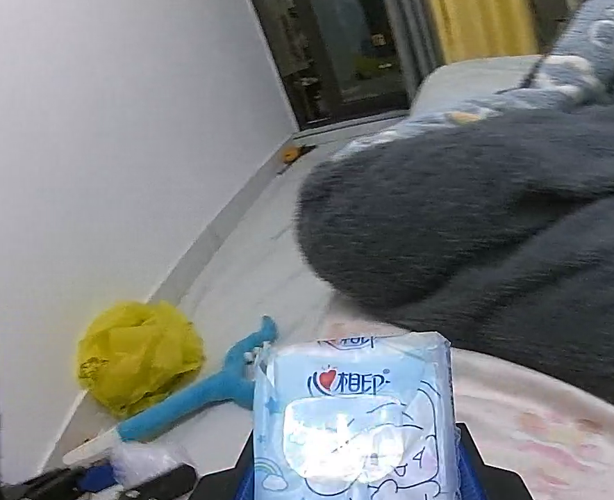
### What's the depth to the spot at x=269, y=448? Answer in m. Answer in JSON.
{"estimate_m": 0.096}

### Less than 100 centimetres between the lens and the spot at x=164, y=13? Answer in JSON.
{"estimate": false}

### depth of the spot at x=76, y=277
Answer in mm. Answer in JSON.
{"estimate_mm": 1057}

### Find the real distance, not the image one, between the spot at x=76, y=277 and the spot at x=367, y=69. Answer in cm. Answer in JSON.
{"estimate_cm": 183.5}

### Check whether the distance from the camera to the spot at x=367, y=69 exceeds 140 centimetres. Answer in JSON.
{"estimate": true}

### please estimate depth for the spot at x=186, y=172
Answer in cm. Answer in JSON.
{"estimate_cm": 154.2}

